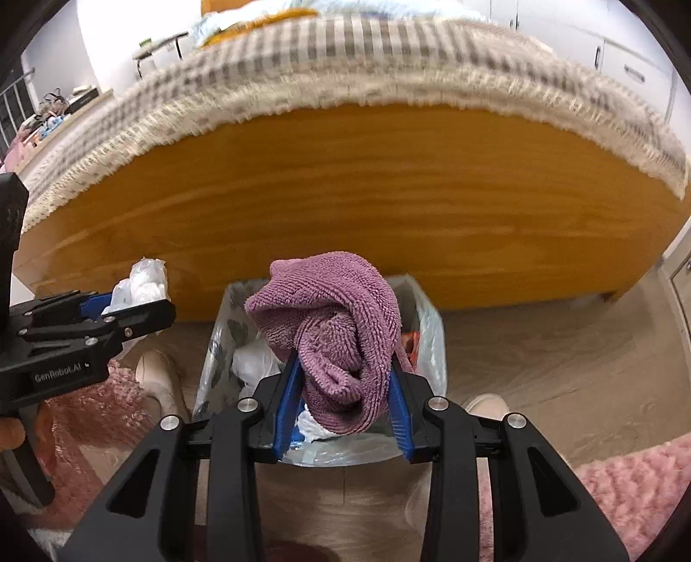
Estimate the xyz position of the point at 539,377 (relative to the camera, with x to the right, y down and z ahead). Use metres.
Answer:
(0.374, 0.173, 0.387)

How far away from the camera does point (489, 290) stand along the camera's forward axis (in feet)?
1.191

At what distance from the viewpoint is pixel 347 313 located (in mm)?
96

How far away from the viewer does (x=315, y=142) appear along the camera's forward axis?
0.591 ft

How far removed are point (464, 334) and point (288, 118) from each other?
443 millimetres

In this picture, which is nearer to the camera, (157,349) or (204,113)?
(204,113)

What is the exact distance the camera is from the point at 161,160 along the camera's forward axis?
0.575 ft

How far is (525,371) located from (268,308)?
1.631 feet

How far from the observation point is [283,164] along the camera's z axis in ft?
0.644

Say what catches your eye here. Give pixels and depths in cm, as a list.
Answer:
- trash bin (216, 337): 29.8 cm
- bunched purple terry towel (333, 329): 9.5 cm
- wood-look floor (540, 368): 39.5 cm

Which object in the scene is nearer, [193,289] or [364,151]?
[364,151]

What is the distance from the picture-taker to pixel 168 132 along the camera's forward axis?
5.96 inches

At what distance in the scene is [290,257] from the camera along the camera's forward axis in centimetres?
29.7

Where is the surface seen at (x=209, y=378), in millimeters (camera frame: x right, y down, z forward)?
(-158, 109, 273)

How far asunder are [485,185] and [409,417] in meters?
0.219

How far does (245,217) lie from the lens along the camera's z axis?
24.4 cm

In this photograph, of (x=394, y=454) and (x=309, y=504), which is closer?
(x=394, y=454)

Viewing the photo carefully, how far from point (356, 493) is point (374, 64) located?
0.515 metres
